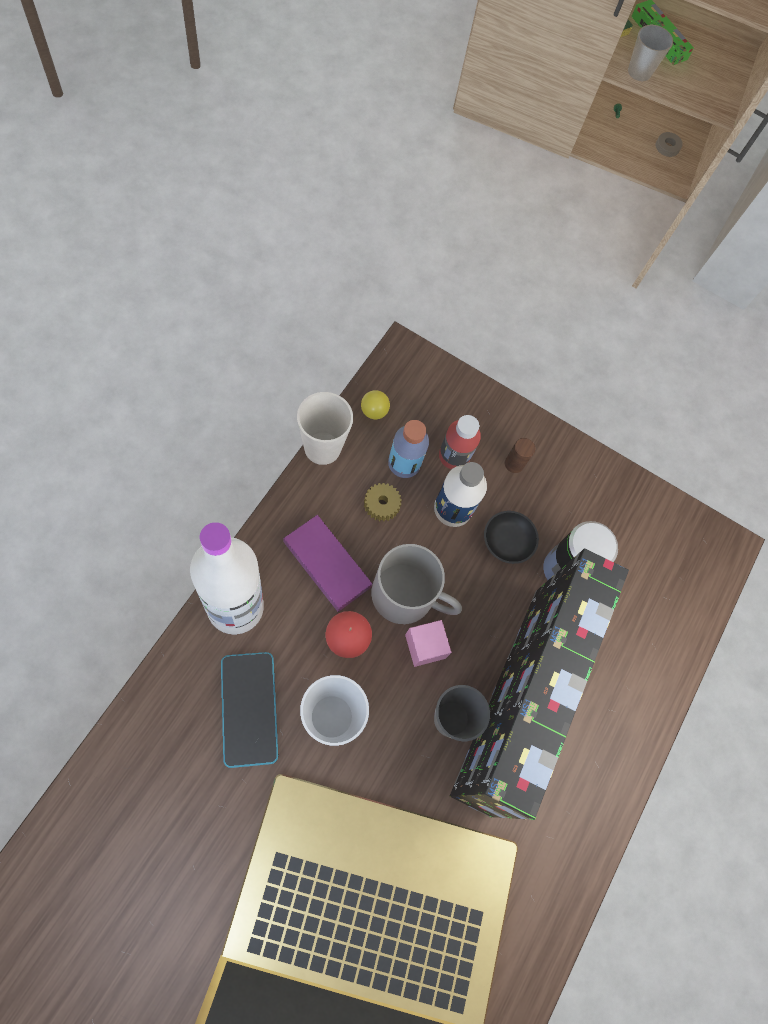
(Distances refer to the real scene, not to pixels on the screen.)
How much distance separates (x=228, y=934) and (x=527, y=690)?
456 millimetres

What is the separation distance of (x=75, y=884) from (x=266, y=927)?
0.762 ft

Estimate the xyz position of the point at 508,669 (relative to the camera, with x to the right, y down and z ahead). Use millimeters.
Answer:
(163, 206, 1042)

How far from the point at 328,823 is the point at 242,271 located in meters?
1.447

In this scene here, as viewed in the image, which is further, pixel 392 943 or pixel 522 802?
pixel 392 943

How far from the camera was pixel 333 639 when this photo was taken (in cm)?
102.7

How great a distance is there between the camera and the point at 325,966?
0.929 meters

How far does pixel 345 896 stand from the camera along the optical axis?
0.956 m

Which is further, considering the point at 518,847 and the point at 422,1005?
the point at 518,847

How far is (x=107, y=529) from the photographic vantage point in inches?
68.24

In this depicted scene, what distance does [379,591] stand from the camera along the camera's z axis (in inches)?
40.44

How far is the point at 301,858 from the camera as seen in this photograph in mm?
966

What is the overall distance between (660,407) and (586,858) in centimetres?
128.2

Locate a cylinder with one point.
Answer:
(519,455)

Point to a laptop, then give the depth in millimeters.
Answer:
[361,916], 951 millimeters

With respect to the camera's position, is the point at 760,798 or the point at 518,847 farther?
the point at 760,798

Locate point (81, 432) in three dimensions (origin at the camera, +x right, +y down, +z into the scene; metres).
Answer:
(-0.687, -0.181, 1.805)

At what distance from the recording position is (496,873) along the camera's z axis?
984mm

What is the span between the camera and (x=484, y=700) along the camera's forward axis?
992mm
